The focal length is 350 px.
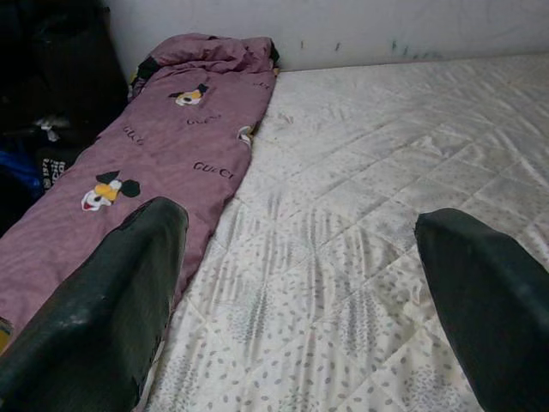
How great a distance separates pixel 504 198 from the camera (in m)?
0.60

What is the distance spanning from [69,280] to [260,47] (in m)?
1.16

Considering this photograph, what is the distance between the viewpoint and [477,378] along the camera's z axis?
0.08m

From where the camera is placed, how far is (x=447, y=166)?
68.6cm

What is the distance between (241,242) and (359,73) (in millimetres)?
801

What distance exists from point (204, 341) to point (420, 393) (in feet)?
0.86

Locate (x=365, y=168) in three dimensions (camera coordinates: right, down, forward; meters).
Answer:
(0.186, -0.070, 0.711)

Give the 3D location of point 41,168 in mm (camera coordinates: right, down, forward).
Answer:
(-719, -106, 1079)

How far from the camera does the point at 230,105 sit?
0.96m

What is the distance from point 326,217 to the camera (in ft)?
2.01

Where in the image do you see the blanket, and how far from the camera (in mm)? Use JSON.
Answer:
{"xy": [163, 145], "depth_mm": 836}

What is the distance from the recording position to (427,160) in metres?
0.71

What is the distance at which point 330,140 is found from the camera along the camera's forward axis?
2.686 feet

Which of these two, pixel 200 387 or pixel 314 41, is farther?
pixel 314 41

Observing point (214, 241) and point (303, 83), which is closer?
point (214, 241)

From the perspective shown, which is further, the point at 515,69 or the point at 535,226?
the point at 515,69

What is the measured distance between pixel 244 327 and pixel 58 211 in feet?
1.55

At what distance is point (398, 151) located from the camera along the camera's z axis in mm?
746
